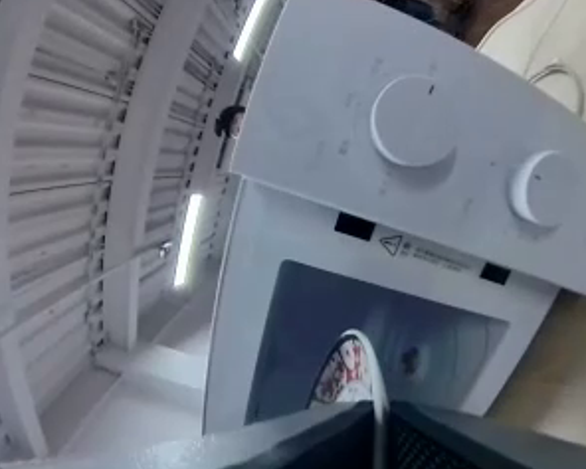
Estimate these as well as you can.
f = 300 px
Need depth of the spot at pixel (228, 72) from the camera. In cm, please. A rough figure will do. 421 cm
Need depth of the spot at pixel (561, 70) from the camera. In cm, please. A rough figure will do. 24 cm
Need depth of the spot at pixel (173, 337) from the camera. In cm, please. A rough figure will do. 383 cm
